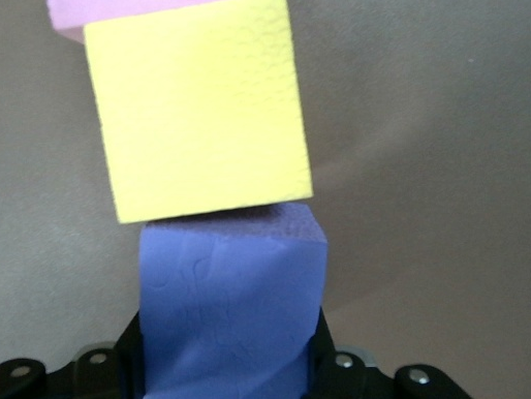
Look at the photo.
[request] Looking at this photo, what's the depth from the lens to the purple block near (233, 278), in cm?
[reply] Around 12.2 centimetres
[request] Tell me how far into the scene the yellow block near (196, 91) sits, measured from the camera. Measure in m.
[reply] Around 0.115 metres
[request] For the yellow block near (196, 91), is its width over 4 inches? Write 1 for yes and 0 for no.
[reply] 0
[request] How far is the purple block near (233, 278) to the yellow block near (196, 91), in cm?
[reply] Around 5.7 centimetres
